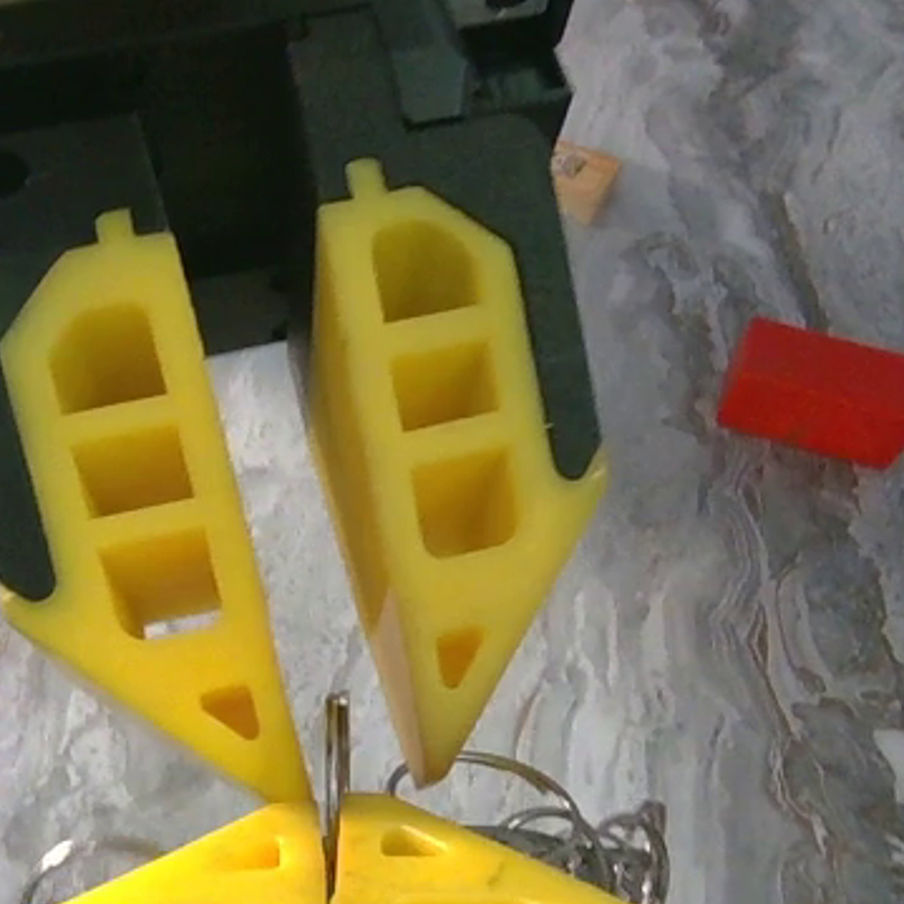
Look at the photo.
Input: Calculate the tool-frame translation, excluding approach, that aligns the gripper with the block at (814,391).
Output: Right by 0.166 m / down by 0.041 m.
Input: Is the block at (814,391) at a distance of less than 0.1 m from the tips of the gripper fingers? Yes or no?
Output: No.
